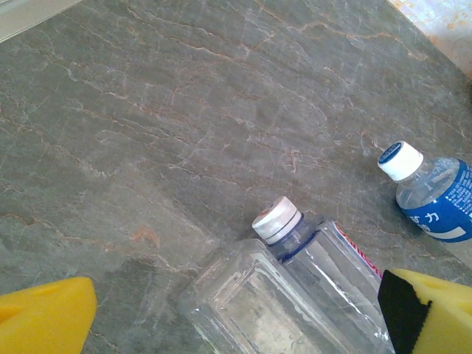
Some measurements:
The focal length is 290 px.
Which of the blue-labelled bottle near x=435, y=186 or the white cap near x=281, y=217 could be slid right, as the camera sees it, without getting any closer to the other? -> The blue-labelled bottle.
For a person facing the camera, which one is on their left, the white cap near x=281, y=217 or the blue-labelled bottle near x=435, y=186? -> The blue-labelled bottle.
